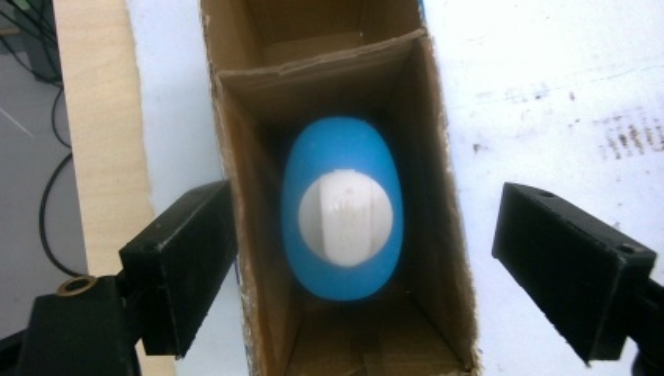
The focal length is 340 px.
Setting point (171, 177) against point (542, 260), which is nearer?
point (542, 260)

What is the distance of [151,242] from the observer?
6.9cm

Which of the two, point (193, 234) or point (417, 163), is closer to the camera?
point (193, 234)

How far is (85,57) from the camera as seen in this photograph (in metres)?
0.347

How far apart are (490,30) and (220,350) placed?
1.265 ft

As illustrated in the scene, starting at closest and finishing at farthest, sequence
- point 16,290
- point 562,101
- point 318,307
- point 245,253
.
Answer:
point 245,253 → point 318,307 → point 562,101 → point 16,290

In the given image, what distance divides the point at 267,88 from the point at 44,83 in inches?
49.45

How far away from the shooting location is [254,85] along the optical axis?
0.161m

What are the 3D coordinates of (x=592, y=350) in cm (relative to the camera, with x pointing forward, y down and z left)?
(7.0, 3.4, -5.4)

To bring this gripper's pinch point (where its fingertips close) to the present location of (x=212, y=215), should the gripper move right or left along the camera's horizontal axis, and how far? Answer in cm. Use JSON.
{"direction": "left", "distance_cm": 4.1}

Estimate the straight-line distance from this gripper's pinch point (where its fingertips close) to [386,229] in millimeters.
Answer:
11

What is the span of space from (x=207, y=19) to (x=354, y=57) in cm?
6.9

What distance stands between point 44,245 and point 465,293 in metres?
1.270

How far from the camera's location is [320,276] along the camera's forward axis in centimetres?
13.6

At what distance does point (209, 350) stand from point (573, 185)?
0.360 meters

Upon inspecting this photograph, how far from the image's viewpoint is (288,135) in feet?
0.837

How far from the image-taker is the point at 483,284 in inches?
11.87

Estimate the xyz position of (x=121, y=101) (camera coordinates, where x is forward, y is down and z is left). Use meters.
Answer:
(0.340, -0.088, 0.213)

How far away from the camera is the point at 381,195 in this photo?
0.378 ft

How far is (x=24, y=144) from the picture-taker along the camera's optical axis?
103.5 centimetres

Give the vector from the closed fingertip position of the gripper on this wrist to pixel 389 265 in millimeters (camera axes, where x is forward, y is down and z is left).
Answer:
(25, 24, -14)

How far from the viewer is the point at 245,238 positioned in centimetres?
14.8

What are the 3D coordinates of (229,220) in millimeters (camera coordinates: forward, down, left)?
(101, 9, 31)

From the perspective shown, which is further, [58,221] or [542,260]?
[58,221]

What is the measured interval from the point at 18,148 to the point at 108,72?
3.316 feet

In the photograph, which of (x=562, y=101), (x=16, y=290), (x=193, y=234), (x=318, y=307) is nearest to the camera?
(x=193, y=234)

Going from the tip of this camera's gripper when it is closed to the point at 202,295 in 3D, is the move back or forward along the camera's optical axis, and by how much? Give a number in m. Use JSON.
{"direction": "back", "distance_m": 0.030}
